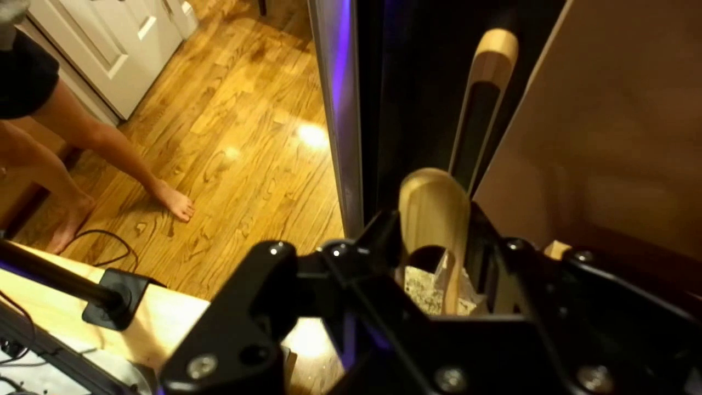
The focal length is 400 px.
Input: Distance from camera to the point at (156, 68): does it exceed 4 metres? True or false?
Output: False
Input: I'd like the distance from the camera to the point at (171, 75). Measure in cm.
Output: About 215.3 centimetres
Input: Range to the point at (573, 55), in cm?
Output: About 22.9 centimetres
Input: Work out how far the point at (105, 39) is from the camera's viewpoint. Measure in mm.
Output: About 1797 millimetres
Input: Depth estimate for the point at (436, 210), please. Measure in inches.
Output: About 6.1 inches
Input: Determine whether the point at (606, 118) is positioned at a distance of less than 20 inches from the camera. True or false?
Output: True
